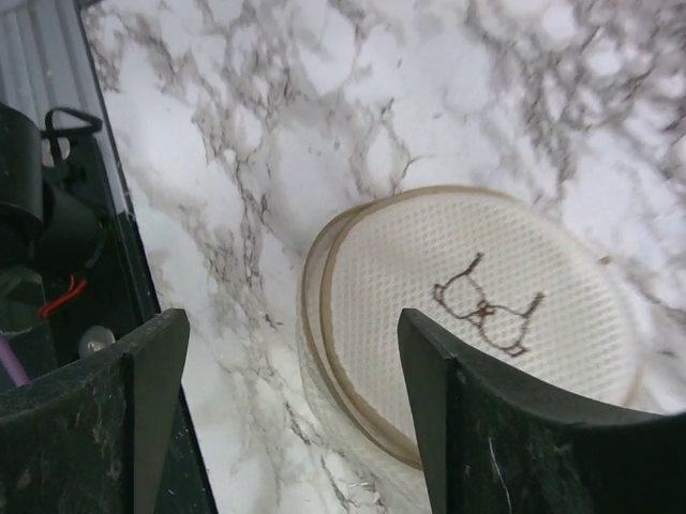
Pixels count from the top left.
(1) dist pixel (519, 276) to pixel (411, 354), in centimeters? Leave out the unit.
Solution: 16.1
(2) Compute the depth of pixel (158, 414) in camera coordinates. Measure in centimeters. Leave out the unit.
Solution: 11.5
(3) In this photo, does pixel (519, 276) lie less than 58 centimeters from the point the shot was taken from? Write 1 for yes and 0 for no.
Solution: 1
